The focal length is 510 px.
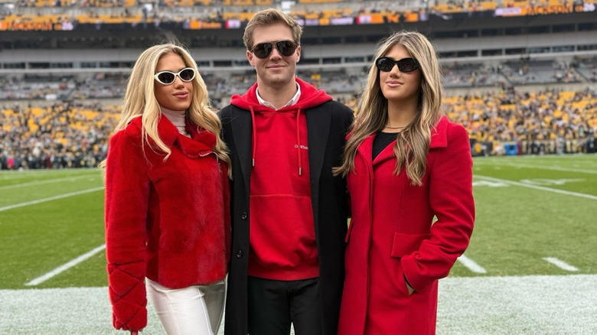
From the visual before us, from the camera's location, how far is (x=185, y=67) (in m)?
2.44

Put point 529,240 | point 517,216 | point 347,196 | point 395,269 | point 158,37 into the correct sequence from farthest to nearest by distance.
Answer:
point 158,37, point 517,216, point 529,240, point 347,196, point 395,269

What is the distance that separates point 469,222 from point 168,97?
1458mm

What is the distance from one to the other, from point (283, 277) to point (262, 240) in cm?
19

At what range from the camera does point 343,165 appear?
7.73ft

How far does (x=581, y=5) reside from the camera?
144 feet

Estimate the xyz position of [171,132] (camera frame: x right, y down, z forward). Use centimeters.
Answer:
(-58, -16, 231)

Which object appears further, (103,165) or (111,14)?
(111,14)

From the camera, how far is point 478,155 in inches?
1158

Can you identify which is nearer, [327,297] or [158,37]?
[327,297]

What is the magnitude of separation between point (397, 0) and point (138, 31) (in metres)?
25.0

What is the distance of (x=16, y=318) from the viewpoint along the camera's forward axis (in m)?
4.34

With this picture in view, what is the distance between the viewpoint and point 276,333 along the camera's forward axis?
7.80 feet

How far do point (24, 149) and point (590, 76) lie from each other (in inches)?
1651

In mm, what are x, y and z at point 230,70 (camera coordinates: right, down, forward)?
(-6407, -9158, 48188)

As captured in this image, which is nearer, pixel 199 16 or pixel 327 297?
pixel 327 297

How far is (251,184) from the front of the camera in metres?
2.39

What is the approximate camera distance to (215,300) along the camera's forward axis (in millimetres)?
2438

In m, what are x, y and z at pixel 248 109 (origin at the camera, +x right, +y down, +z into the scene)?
(-0.25, -0.28, 2.51)

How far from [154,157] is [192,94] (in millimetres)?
415

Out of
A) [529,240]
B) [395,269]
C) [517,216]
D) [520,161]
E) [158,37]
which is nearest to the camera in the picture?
[395,269]

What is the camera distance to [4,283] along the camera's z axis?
561 centimetres

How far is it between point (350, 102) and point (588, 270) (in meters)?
35.4
